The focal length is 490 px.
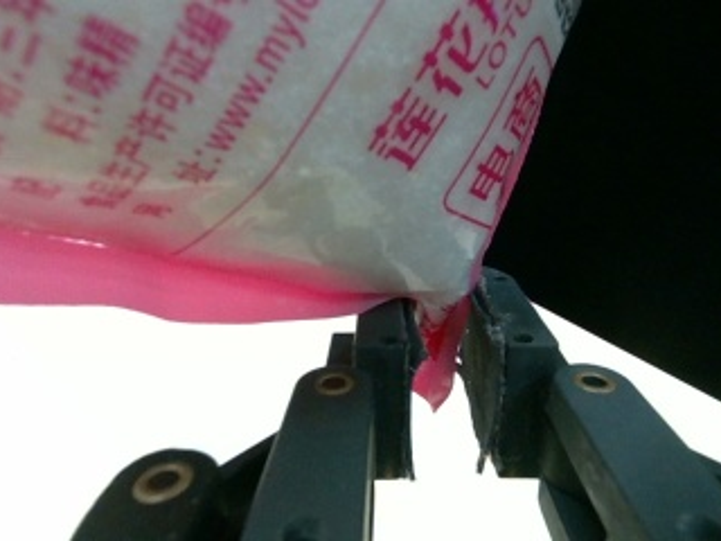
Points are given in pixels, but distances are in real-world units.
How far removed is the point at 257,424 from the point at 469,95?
0.556 ft

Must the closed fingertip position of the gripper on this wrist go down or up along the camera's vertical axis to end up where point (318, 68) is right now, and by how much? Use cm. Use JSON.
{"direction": "up", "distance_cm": 3.0}

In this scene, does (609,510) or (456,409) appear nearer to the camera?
(609,510)

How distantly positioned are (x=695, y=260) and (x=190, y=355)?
11.16 inches

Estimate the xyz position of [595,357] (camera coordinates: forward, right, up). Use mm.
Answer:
(287, 143, -53)

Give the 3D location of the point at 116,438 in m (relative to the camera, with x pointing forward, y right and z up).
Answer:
(0.184, -0.088, -0.061)

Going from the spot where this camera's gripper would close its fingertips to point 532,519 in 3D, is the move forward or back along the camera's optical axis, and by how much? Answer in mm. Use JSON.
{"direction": "forward", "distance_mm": 68}

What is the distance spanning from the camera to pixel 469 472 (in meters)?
0.197

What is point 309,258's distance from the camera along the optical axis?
7.2 centimetres

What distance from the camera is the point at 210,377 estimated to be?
8.67 inches

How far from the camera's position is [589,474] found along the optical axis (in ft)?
0.187

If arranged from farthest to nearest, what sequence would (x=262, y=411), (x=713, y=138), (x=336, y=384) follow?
(x=713, y=138), (x=262, y=411), (x=336, y=384)

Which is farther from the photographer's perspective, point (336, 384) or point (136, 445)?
point (136, 445)

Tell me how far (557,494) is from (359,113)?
61mm

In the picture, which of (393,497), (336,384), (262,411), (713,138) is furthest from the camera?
(713,138)

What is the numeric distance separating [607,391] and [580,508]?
1.7 cm

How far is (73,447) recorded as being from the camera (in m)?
0.178

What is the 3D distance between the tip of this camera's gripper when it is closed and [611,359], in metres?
0.228

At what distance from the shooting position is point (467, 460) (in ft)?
0.663

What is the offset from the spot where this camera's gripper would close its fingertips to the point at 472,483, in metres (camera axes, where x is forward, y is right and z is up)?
(0.079, 0.027, -0.078)

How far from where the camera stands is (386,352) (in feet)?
0.248

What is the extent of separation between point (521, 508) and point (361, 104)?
17.9cm

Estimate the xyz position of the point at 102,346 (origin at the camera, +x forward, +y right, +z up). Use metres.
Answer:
(0.226, -0.115, -0.034)

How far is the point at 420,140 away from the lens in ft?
0.218

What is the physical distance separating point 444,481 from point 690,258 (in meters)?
0.205

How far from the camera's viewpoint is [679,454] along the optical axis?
0.177 ft
